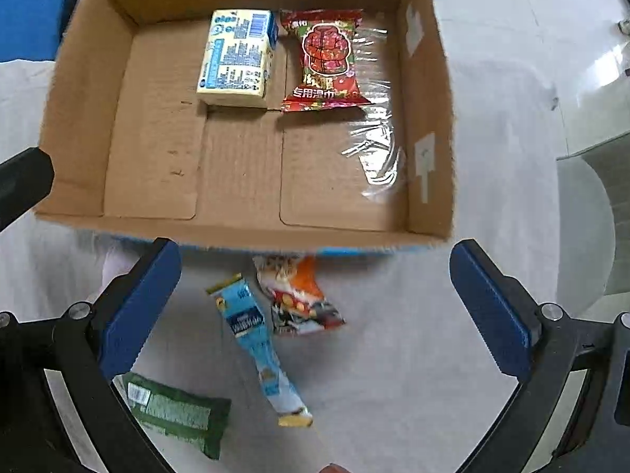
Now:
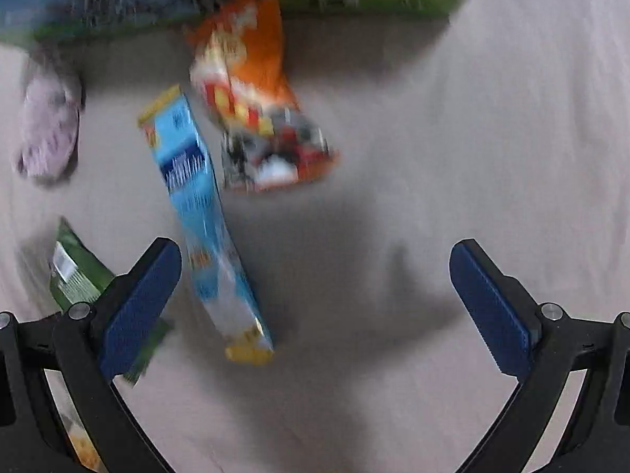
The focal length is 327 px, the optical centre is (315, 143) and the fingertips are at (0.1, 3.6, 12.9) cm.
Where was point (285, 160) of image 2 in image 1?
[317, 322]
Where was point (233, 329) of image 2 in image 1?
[287, 409]
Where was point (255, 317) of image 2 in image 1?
[301, 402]
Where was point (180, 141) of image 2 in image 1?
[244, 307]
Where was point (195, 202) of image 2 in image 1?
[259, 343]
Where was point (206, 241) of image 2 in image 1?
[270, 365]
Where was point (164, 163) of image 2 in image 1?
[230, 318]
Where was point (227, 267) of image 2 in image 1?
[283, 377]
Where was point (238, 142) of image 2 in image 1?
[287, 312]
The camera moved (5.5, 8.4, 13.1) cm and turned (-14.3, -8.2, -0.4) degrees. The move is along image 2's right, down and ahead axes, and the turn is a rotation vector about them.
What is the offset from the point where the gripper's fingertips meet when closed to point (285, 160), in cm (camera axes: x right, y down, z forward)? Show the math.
Match in image 1: (317, 322)
Lens distortion: large, but it mostly cancels out here
Without the rotation = (317, 322) rotated by (14.3, 8.2, 0.4) degrees = (361, 228)
Parallax in x = 361 − 285 = 76 px
Pixels from centre = 361 − 315 = 46 px
Depth = (focal length × move right − pixels from centre × move ahead) / parallax = (327 × 5.5 − 46 × 13.1) / 76 = (1798.5 − 602.6) / 76 = 1195.9 / 76 = 15.7 cm
Right of the camera = (x − centre x) × depth / focal length = (285 − 315) × 15.7 / 327 = -1.4 cm
Down from the camera = (y − centre y) × depth / focal length = (160 − 143) × 15.7 / 327 = 0.8 cm
Offset = (right, down, depth) − fingertips = (-1.4, 0.8, 15.7) − (0.1, 3.6, 12.9) = (-1.5, -2.8, 2.8) cm
If I closed now, would that point be between the fingertips? no
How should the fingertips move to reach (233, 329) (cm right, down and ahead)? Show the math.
Match in image 1: (287, 409)
Lens distortion: large, but it mostly cancels out here
Without the rotation = (287, 409) rotated by (14.3, 8.2, 0.4) degrees = (333, 294)
Parallax in x = 333 − 233 = 100 px
Pixels from centre = 333 − 315 = 18 px
Depth = (focal length × move right − pixels from centre × move ahead) / parallax = (327 × 5.5 − 18 × 13.1) / 100 = (1798.5 − 235.8) / 100 = 1562.7 / 100 = 15.6 cm
Right of the camera ≈ -4.6 cm
Down from the camera ≈ 10.4 cm
Offset = (right, down, depth) − fingertips = (-4.6, 10.4, 15.6) − (0.1, 3.6, 12.9) = (-4.7, 6.8, 2.7) cm
If I closed now, would that point be between the fingertips? no
